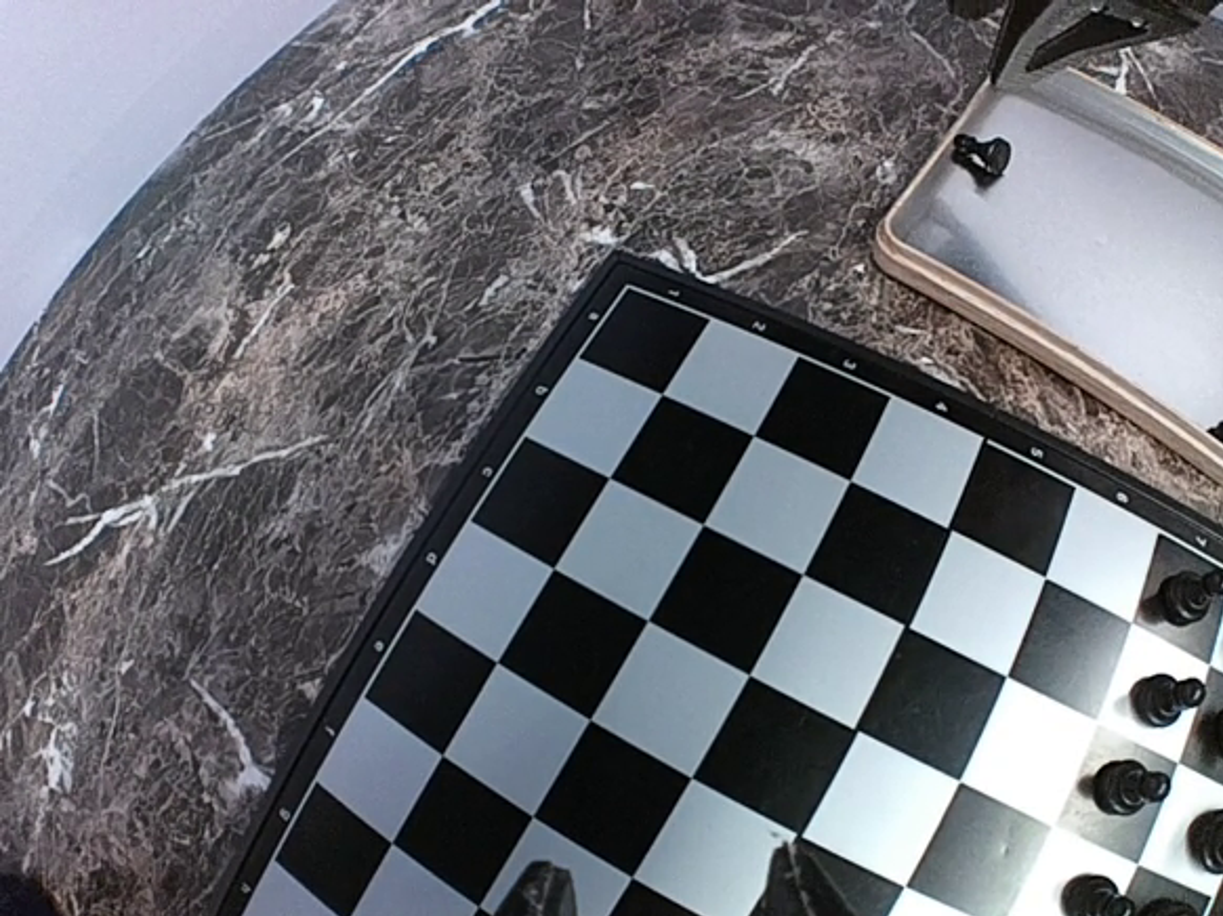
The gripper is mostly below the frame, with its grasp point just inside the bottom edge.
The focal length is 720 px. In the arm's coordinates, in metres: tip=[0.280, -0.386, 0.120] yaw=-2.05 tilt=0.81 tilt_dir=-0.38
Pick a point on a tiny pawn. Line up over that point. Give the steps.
Tiny pawn: at (1095, 904)
Spot straight below the gripper: (706, 841)
Offset right in the picture ≈ 0.104 m
Offset up in the picture ≈ -0.028 m
Picture right, in the arm's axes = (cos(yaw), sin(yaw)) = (cos(-2.05), sin(-2.05)) = (-0.461, -0.887)
Picture up, in the arm's axes = (-sin(yaw), cos(yaw)) = (0.887, -0.461)
Move = offset right × picture right + offset up × picture up = 0.104 × (-0.461, -0.887) + (-0.028) × (0.887, -0.461) = (-0.073, -0.079) m
New position = tip + move = (0.280, -0.386) + (-0.073, -0.079) = (0.207, -0.465) m
Distance to move = √((-0.073)² + (-0.079)²) = 0.108 m
Already lined up (within 0.02 m)? 0.108 ≥ 0.02, so no
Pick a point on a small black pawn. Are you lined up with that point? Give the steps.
Small black pawn: at (1161, 698)
Spot straight below the gripper: (706, 841)
Offset right in the picture ≈ 0.130 m
Offset up in the picture ≈ 0.026 m
Picture right, in the arm's axes = (cos(yaw), sin(yaw)) = (cos(-2.05), sin(-2.05)) = (-0.461, -0.887)
Picture up, in the arm's axes = (-sin(yaw), cos(yaw)) = (0.887, -0.461)
Move = offset right × picture right + offset up × picture up = 0.130 × (-0.461, -0.887) + 0.026 × (0.887, -0.461) = (-0.037, -0.127) m
New position = tip + move = (0.280, -0.386) + (-0.037, -0.127) = (0.243, -0.513) m
Distance to move = √((-0.037)² + (-0.127)²) = 0.132 m
Lined up (within 0.02 m)? 0.132 ≥ 0.02, so no
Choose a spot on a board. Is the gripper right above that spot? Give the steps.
Board: at (744, 589)
Spot straight below the gripper: (706, 841)
Offset right in the picture ≈ 0.013 m
Offset up in the picture ≈ 0.069 m
Picture right, in the arm's axes = (cos(yaw), sin(yaw)) = (cos(-2.05), sin(-2.05)) = (-0.461, -0.887)
Picture up, in the arm's axes = (-sin(yaw), cos(yaw)) = (0.887, -0.461)
Move = offset right × picture right + offset up × picture up = 0.013 × (-0.461, -0.887) + 0.069 × (0.887, -0.461) = (0.055, -0.043) m
New position = tip + move = (0.280, -0.386) + (0.055, -0.043) = (0.335, -0.429) m
Distance to move = √(0.055² + (-0.043)²) = 0.070 m
Lined up (within 0.02 m)? 0.070 ≥ 0.02, so no
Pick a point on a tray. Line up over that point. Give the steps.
Tray: at (1131, 257)
Spot straight below the gripper: (706, 841)
Offset right in the picture ≈ 0.183 m
Offset up in the picture ≈ 0.197 m
Picture right, in the arm's axes = (cos(yaw), sin(yaw)) = (cos(-2.05), sin(-2.05)) = (-0.461, -0.887)
Picture up, in the arm's axes = (-sin(yaw), cos(yaw)) = (0.887, -0.461)
Move = offset right × picture right + offset up × picture up = 0.183 × (-0.461, -0.887) + 0.197 × (0.887, -0.461) = (0.090, -0.253) m
New position = tip + move = (0.280, -0.386) + (0.090, -0.253) = (0.370, -0.639) m
Distance to move = √(0.090² + (-0.253)²) = 0.269 m
Already lined up (within 0.02 m)? 0.269 ≥ 0.02, so no
